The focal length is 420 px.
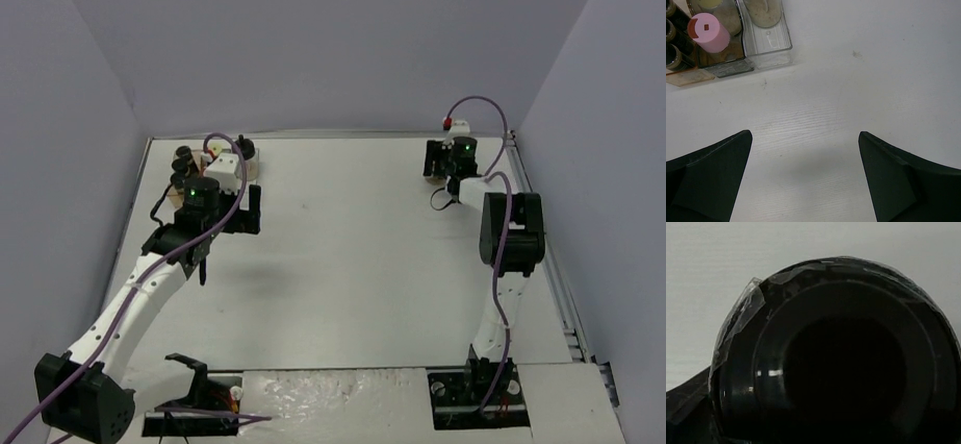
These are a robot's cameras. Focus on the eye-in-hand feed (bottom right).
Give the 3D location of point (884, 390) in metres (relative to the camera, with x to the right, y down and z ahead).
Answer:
(0.016, 0.012, 0.091)

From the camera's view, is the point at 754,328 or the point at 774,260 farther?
the point at 774,260

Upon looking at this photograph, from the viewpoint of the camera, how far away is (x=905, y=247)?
0.669 ft

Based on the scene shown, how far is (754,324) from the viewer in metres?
0.097

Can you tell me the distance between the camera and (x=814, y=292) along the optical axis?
0.310 ft

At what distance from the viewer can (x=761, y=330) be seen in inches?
3.76

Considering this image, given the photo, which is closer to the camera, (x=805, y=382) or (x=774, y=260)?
(x=805, y=382)

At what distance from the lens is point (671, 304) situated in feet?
0.678

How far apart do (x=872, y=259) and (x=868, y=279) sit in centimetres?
11.3

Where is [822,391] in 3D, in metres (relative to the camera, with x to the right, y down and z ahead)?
(0.002, 0.013, 0.091)

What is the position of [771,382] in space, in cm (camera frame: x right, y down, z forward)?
(-0.9, 1.1, 9.3)

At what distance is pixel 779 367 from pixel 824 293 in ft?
0.063

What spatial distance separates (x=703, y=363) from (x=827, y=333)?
122 millimetres

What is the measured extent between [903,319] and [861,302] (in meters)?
0.010

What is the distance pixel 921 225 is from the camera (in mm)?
205

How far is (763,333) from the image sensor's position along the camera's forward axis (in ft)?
0.312

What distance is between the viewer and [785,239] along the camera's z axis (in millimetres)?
209

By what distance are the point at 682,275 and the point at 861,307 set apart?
141 mm

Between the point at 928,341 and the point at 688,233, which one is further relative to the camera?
the point at 688,233

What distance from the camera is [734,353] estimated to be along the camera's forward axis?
0.098 meters

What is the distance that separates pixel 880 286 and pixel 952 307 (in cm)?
11.5
